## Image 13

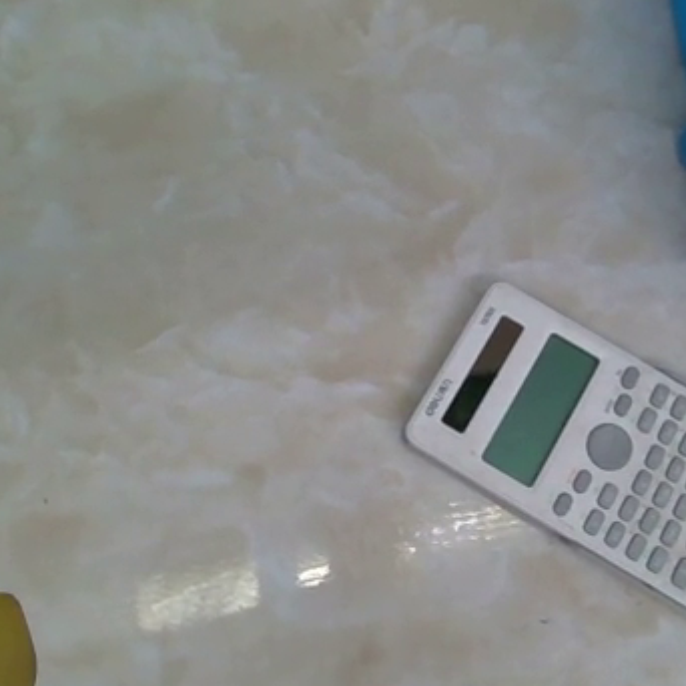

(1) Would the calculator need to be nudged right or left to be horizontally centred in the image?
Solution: Left
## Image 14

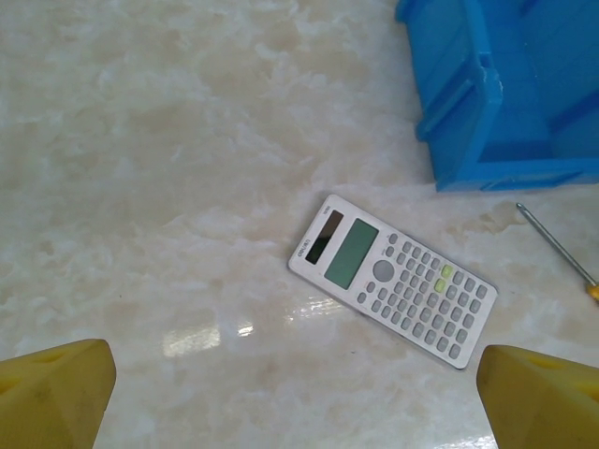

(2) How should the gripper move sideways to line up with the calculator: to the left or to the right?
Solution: Right
